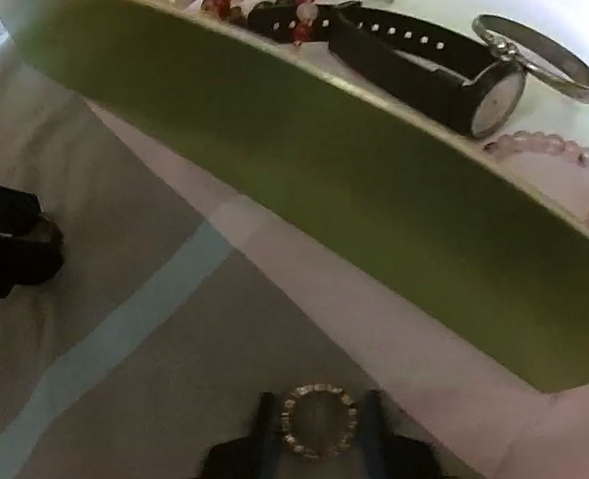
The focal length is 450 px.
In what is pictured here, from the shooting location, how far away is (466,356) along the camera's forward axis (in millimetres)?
124

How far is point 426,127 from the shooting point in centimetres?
7.2

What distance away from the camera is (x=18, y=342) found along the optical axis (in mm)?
132

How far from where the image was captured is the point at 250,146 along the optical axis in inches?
4.65

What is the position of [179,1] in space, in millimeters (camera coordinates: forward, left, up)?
(183, 53, 110)

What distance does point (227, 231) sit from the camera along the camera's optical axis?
0.14 meters

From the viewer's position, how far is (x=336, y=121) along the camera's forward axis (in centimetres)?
8.6

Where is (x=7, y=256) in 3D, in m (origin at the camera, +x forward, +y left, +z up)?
(0.120, 0.089, -0.003)

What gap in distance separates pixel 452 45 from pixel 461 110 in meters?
0.04

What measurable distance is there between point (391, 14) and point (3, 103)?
0.595 feet

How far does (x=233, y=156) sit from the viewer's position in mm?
131

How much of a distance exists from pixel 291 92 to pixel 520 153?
0.351ft

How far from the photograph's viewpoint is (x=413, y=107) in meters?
0.15

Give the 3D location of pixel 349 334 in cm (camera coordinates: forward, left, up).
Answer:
(12.9, -1.6, -2.7)

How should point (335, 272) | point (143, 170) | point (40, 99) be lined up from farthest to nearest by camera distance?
point (40, 99) > point (143, 170) > point (335, 272)

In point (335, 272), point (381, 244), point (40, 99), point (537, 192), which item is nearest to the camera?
point (537, 192)

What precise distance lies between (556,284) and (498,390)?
0.06 metres

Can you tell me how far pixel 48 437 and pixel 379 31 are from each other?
0.19m

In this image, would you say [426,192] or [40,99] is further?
[40,99]

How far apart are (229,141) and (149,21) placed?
0.136 feet

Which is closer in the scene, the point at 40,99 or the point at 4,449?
the point at 4,449

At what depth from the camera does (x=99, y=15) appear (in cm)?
10.8

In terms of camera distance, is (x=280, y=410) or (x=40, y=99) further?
(x=40, y=99)
